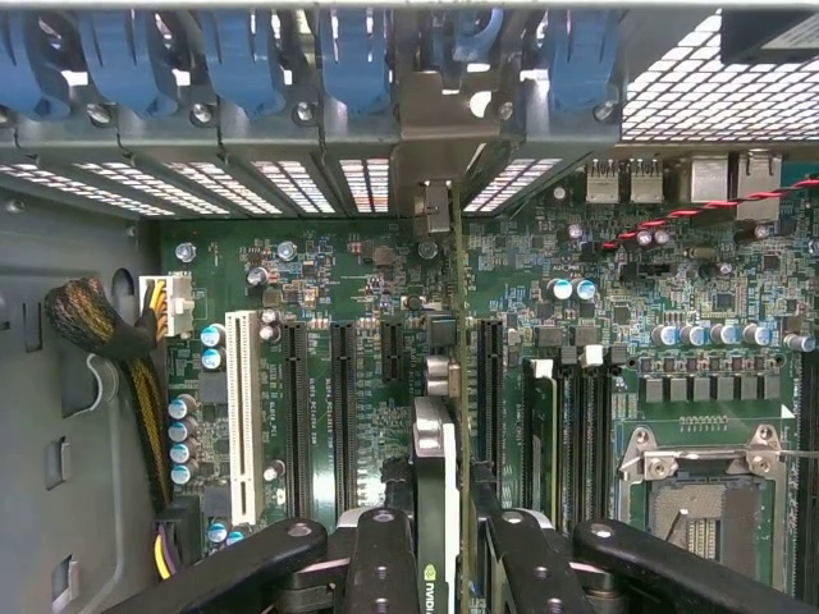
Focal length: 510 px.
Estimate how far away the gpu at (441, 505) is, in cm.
13.0
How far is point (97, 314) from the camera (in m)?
0.143
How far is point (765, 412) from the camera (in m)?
0.220
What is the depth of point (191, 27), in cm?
9.2
